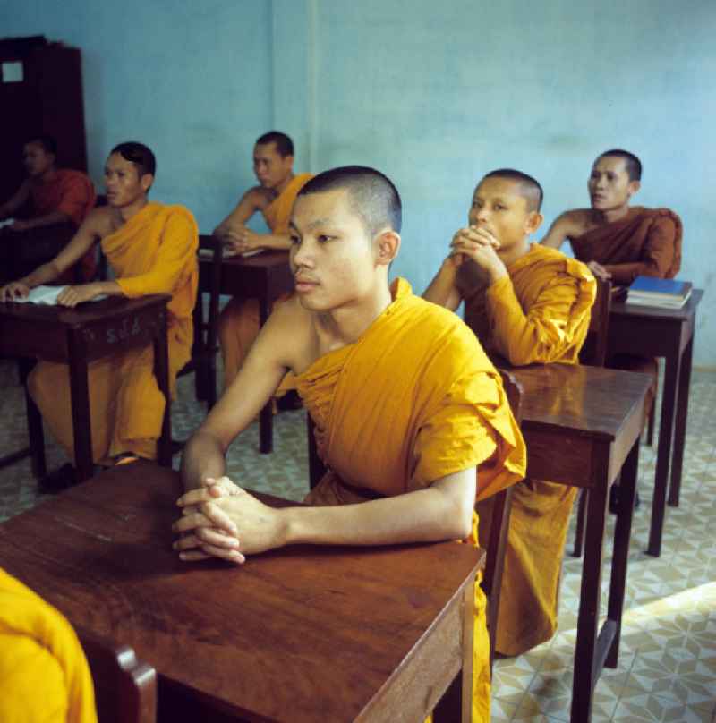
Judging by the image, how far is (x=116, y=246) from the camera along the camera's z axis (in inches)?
143

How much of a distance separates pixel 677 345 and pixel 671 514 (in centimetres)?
71

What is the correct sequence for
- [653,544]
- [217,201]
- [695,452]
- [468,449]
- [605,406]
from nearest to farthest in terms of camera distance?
[468,449]
[605,406]
[653,544]
[695,452]
[217,201]

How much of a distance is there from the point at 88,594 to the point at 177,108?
5.56 meters

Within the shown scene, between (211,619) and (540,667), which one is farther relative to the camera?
(540,667)

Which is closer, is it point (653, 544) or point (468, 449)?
point (468, 449)

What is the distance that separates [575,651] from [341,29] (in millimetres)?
4537

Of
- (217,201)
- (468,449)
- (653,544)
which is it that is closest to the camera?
(468,449)

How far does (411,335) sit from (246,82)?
475cm

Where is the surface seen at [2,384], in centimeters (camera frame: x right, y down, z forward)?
(-214, 14, 486)

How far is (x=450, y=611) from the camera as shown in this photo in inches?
43.8

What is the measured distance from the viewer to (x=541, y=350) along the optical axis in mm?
2344

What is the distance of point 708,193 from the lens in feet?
16.0

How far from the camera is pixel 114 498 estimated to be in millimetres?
1396

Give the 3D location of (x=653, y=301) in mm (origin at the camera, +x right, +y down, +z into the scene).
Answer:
(1116, -225, 3053)

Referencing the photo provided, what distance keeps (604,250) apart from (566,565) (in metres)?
1.89

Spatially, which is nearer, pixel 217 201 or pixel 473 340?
pixel 473 340

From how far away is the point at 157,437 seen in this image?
3.41 m

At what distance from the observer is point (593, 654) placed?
1893mm

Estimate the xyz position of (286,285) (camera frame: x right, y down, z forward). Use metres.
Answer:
(-0.35, -0.37, 4.00)

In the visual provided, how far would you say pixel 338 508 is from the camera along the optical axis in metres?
1.28

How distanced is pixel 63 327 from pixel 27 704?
7.65 ft

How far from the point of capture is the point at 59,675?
0.64 metres
